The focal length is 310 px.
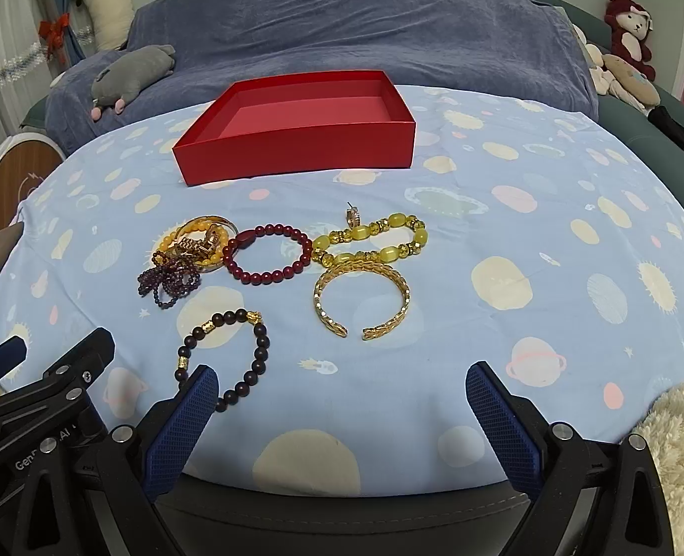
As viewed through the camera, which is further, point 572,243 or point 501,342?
point 572,243

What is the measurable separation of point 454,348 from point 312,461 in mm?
100

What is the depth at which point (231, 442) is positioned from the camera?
0.14 m

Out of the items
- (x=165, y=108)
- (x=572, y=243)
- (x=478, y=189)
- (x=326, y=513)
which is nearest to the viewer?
(x=326, y=513)

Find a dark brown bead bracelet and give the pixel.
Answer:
(232, 351)

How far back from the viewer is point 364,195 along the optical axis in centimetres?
26.0

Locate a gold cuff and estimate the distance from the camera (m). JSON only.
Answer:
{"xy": [361, 296], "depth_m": 0.194}

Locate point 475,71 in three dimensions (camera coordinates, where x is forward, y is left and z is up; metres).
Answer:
(0.788, -0.440, 0.685)

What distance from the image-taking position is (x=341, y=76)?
16.02 inches

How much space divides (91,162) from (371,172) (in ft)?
1.73

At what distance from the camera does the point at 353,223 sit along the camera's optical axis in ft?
0.76

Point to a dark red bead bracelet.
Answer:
(266, 257)

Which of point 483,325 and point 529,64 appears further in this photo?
point 529,64

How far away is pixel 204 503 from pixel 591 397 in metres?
0.23

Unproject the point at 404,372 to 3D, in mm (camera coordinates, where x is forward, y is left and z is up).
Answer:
(160, -34, -51)

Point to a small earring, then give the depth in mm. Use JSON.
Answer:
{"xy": [354, 217], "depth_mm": 231}

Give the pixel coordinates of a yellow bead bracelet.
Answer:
(371,242)

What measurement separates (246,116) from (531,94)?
3.175ft

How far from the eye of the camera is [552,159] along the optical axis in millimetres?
313

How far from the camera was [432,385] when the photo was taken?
15.4cm

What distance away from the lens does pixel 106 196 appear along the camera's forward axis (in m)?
0.31

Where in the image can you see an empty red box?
(301, 122)

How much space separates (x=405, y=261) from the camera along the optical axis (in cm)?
21.0
